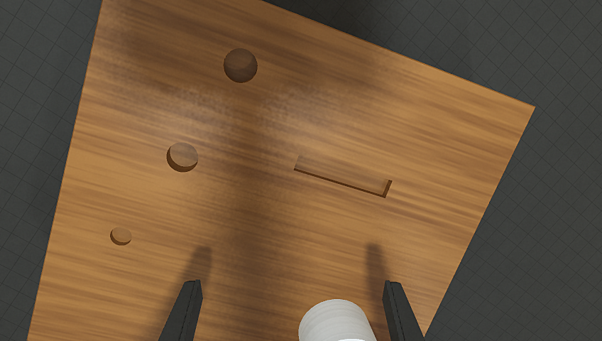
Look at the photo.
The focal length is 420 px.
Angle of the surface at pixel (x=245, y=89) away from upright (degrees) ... 90
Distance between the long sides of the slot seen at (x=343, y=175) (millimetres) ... 9
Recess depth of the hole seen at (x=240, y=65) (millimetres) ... 6
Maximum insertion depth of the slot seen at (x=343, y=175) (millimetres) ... 4
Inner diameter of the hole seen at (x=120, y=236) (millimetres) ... 9
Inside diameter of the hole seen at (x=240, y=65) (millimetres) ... 13
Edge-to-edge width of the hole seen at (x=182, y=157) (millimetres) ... 13
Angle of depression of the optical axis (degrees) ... 72
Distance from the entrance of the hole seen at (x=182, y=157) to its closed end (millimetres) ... 9
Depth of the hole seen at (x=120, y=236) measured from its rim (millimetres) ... 3
